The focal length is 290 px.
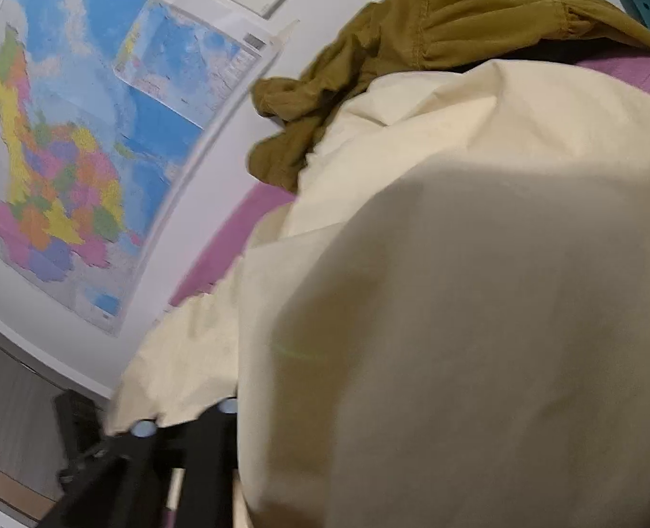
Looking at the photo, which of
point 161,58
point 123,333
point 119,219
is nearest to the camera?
point 161,58

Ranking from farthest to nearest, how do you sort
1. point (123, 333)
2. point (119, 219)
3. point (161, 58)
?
1. point (123, 333)
2. point (119, 219)
3. point (161, 58)

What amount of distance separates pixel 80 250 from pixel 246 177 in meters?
0.495

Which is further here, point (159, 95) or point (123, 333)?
point (123, 333)

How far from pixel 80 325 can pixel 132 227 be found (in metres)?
0.583

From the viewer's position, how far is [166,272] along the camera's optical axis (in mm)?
520

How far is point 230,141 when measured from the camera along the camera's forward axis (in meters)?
0.356

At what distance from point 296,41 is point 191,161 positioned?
0.224 m

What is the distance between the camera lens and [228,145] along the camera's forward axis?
14.17 inches

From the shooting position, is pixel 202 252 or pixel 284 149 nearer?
pixel 284 149

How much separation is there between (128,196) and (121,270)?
21.0cm

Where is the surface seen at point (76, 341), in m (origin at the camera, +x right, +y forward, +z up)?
(-0.944, 0.795, -0.280)

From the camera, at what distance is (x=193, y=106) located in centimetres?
33.0

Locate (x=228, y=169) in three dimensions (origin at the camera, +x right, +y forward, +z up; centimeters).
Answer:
(-13.2, 38.1, 13.3)

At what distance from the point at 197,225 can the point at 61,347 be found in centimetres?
113.2

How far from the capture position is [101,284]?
1.915 ft

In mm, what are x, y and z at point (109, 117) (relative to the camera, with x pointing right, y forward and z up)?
(-338, 334, 245)

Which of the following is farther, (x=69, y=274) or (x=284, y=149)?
(x=69, y=274)

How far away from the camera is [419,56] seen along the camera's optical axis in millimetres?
155

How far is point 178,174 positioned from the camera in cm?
39.5

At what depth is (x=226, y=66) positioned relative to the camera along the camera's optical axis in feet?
0.970

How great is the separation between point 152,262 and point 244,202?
0.854 feet

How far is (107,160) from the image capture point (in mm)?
383
